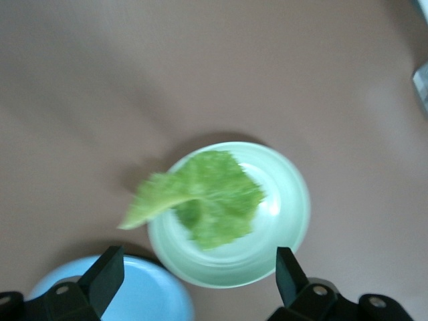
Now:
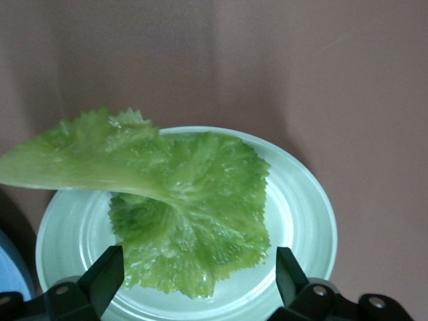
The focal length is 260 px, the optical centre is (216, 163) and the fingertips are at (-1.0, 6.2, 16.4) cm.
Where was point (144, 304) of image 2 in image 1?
[227, 256]
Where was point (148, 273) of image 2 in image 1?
[213, 237]
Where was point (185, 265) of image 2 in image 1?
[227, 221]
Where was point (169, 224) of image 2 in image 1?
[203, 207]
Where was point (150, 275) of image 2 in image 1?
[215, 237]
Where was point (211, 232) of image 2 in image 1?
[226, 198]
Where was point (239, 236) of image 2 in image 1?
[240, 191]
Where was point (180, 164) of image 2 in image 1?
[188, 179]
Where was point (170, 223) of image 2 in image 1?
[203, 207]
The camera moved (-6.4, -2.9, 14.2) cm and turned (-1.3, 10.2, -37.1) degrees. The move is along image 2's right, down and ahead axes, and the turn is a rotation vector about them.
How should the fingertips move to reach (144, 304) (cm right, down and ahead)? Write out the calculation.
Match in image 1: (227, 256)
Lens distortion: small
Corrected for the turn = (227, 256) rotated by (1.3, -10.2, 37.1) degrees = (126, 225)
Shift in y = 225 - 304 = -79 px
Pixels from centre = 225 - 163 = 62 px
Depth = (focal length * move down - pixels from centre * move ahead) / shift = (260 * (-2.9) - 62 * 14.2) / (-79) = (-754 - 880.4) / (-79) = -1634.4 / (-79) = 20.7 cm
Right of the camera ~ -5.8 cm
Down from the camera ~ 11.4 cm
Offset = (right, down, depth) - fingertips = (-5.8, 11.4, 20.7) - (-1.0, 6.2, 16.4) = (-4.8, 5.2, 4.3) cm
Between the fingers? no
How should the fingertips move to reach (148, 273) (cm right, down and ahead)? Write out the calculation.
Match in image 1: (213, 237)
Lens distortion: small
Corrected for the turn = (213, 237) rotated by (1.3, -10.2, 37.1) degrees = (126, 201)
Shift in y = 201 - 273 = -72 px
Pixels from centre = 201 - 163 = 38 px
Depth = (focal length * move down - pixels from centre * move ahead) / shift = (260 * (-2.9) - 38 * 14.2) / (-72) = (-754 - 539.6) / (-72) = -1293.6 / (-72) = 18.0 cm
Right of the camera = (x - centre x) * depth / focal length = (148 - 216) * 18.0 / 260 = -4.7 cm
Down from the camera = (y - centre y) * depth / focal length = (273 - 163) * 18.0 / 260 = 7.6 cm
Offset = (right, down, depth) - fingertips = (-4.7, 7.6, 18.0) - (-1.0, 6.2, 16.4) = (-3.7, 1.4, 1.6) cm
Between the fingers? maybe
